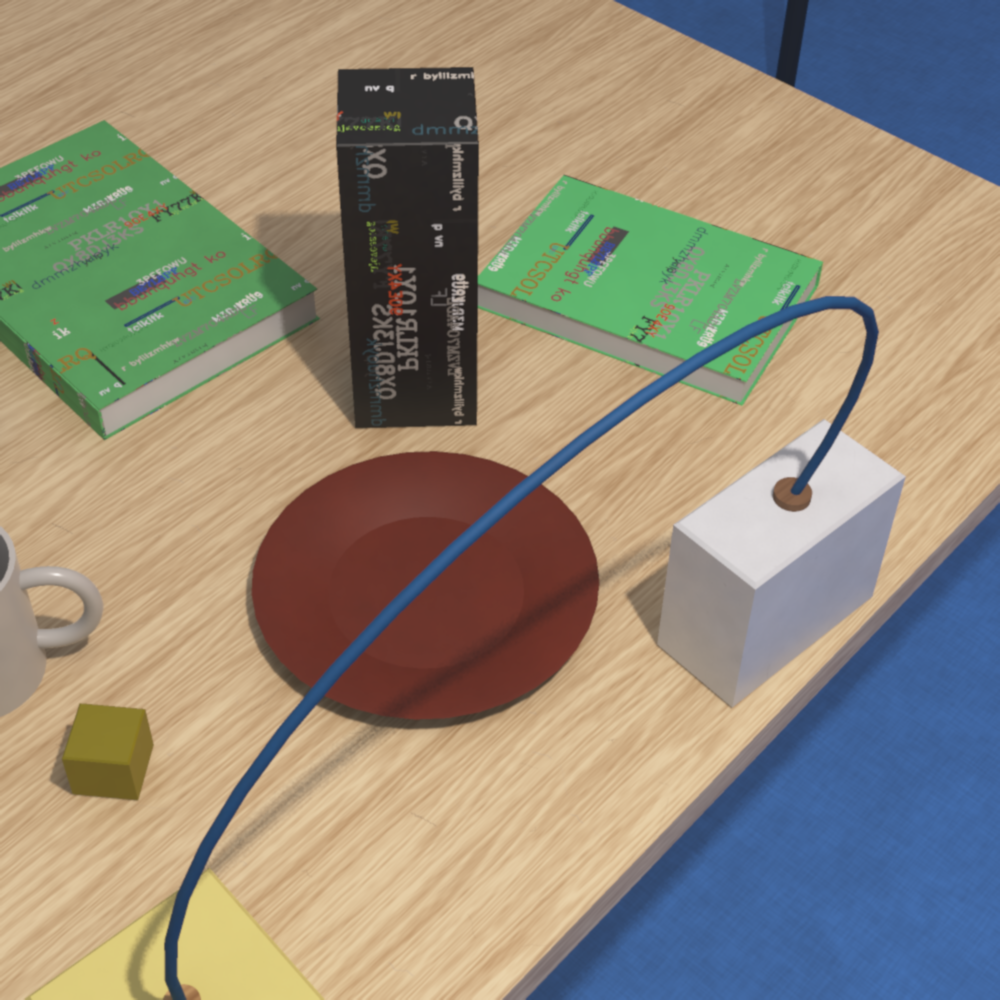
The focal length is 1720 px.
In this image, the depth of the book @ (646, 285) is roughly 43 inches.
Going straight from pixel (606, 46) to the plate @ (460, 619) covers 23 inches.
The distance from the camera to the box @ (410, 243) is 37 inches.
